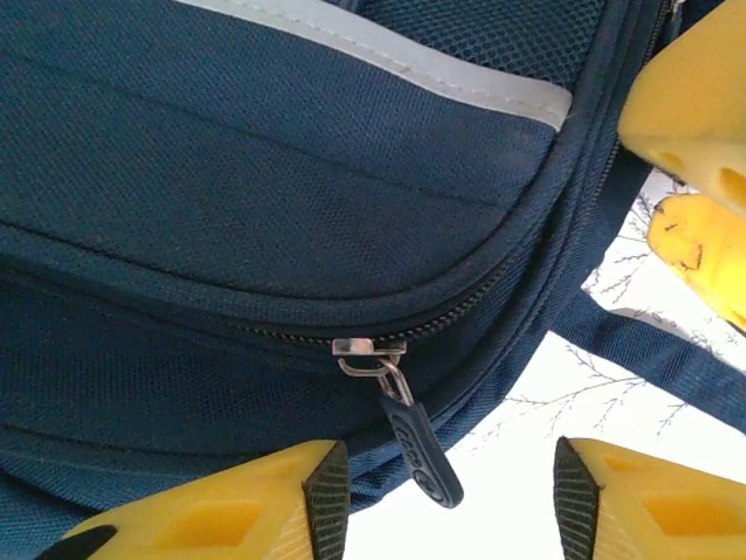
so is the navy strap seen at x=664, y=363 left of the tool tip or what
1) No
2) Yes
1)

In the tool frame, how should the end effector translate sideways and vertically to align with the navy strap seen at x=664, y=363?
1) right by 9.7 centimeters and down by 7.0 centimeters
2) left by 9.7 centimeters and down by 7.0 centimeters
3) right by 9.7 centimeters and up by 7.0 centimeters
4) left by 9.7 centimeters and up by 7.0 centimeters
1)

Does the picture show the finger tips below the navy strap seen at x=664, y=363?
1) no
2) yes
2)

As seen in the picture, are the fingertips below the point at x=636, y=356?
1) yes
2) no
1)

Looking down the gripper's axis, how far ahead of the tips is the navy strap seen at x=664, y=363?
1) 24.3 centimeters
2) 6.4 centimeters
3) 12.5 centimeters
3)

